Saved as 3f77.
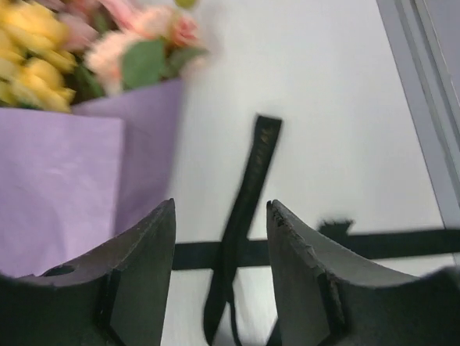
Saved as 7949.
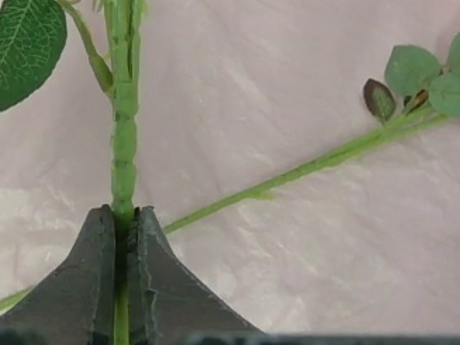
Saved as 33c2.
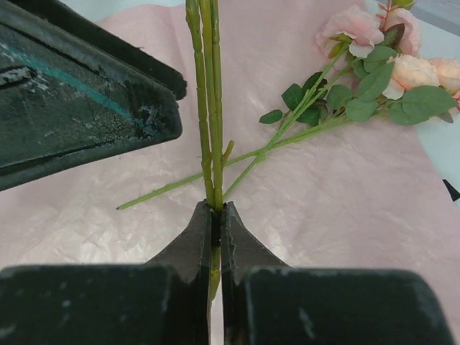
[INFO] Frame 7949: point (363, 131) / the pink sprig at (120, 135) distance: 28.5 centimetres
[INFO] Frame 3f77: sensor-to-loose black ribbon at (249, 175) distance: 31.6 centimetres
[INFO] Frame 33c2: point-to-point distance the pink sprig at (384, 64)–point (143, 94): 38.1 centimetres
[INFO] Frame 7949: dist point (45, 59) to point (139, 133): 25.4 centimetres
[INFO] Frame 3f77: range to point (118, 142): 24.6 centimetres
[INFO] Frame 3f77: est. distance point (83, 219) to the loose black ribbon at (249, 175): 14.8 centimetres
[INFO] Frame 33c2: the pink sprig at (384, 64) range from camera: 37.6 centimetres
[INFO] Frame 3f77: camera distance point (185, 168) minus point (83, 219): 8.3 centimetres
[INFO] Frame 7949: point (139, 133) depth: 38.1 centimetres
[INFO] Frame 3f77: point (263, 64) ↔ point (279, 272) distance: 28.9 centimetres
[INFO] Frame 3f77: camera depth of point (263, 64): 35.8 centimetres
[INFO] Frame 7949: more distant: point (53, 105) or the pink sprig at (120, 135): point (53, 105)
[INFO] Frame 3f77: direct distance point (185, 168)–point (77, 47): 14.4 centimetres
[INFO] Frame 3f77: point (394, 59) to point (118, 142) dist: 30.1 centimetres
